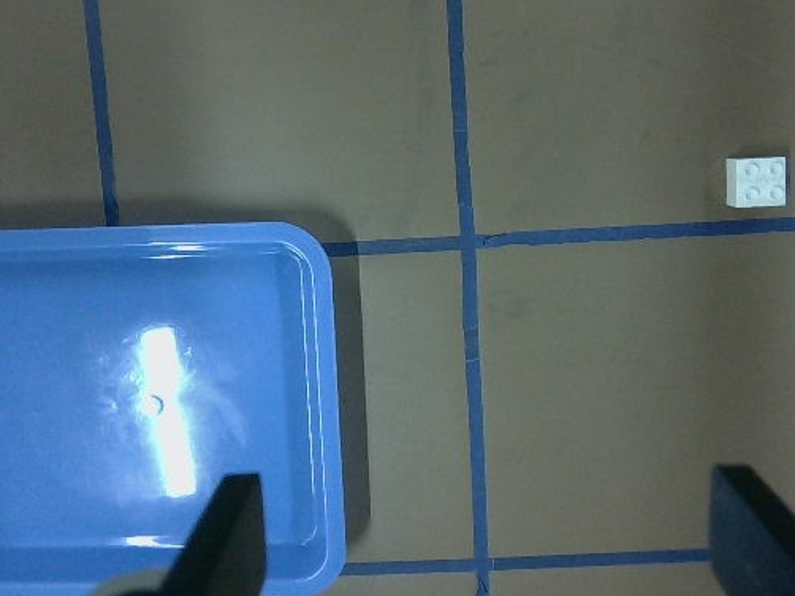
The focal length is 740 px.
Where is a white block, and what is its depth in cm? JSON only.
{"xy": [757, 179], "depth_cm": 48.0}
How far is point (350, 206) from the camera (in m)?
0.507
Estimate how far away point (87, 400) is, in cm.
52.7
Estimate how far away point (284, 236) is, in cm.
47.8
